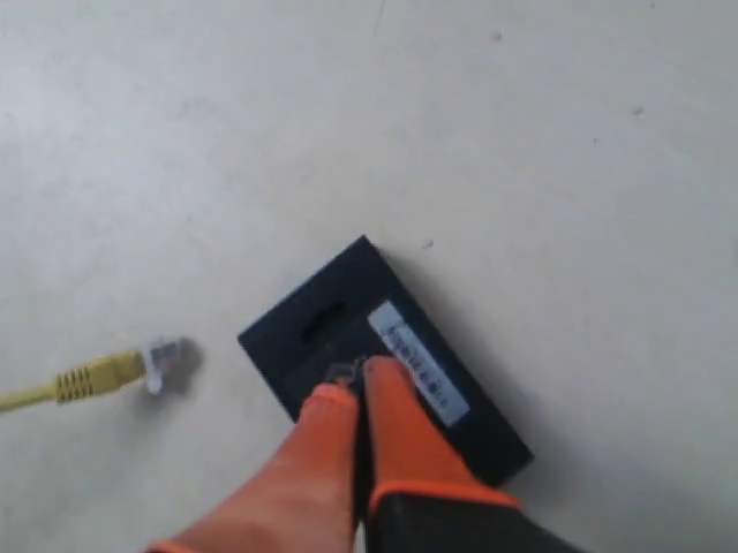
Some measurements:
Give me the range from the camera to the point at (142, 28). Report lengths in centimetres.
Around 22.5 cm.
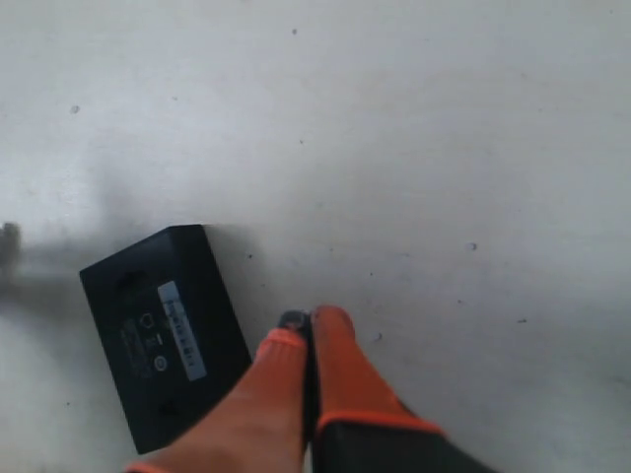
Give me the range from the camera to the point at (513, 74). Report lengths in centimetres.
Around 17.5 cm.
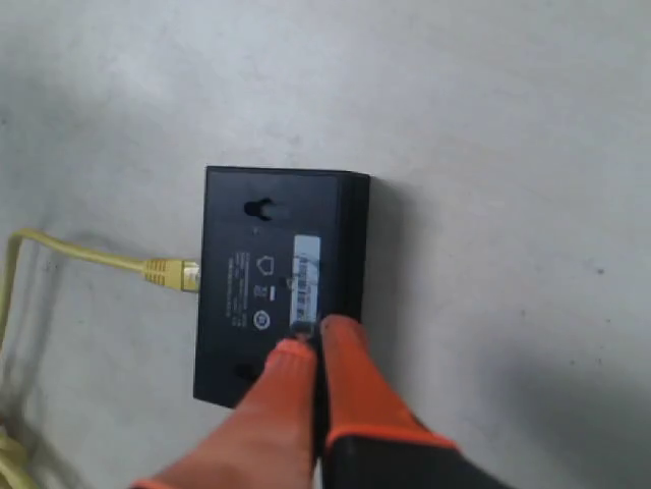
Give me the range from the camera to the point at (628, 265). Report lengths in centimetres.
Around 13.8 cm.
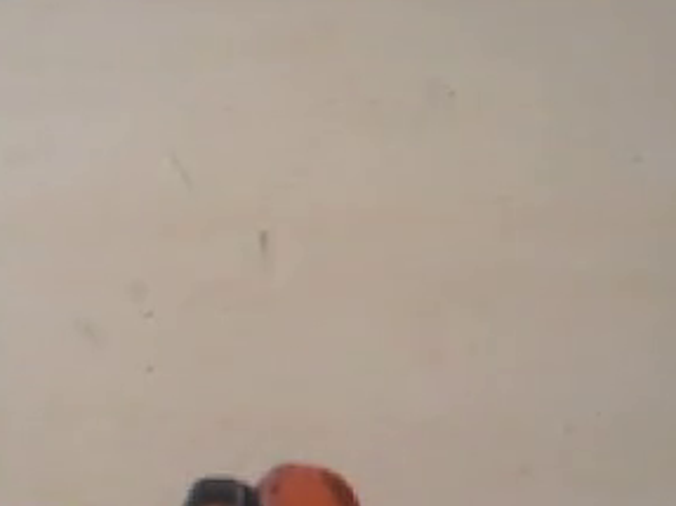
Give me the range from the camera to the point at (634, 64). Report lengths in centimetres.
Around 55.8 cm.
